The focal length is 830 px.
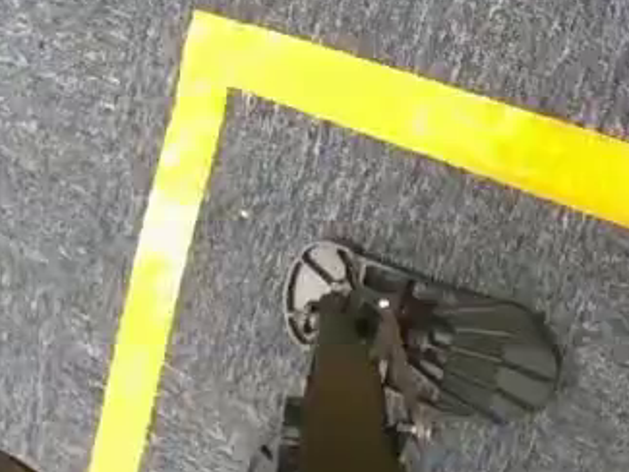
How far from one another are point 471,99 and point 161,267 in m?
0.357

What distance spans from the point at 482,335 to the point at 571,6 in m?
0.249

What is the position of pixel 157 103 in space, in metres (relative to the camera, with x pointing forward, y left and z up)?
(0.788, 0.146, 0.126)

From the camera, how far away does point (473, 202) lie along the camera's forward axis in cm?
62.4

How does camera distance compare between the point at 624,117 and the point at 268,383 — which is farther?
the point at 268,383

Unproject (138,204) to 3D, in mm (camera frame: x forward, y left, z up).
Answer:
(821, 169, 33)

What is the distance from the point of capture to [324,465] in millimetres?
393

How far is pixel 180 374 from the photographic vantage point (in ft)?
2.688

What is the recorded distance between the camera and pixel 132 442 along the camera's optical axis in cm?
86.9

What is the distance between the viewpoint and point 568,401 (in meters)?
0.607

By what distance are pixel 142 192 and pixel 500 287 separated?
370 mm

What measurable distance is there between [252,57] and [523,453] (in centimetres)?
39.3

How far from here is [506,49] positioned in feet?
1.945

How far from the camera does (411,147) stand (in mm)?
646

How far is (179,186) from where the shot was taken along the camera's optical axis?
2.583ft

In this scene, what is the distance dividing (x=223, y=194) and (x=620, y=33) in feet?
1.226

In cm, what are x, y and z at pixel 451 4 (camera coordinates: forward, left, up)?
(61.1, -10.5, 17.6)

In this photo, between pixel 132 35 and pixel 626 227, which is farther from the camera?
pixel 132 35

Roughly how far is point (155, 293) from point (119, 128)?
0.164 meters

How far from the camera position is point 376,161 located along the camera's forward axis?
2.184ft
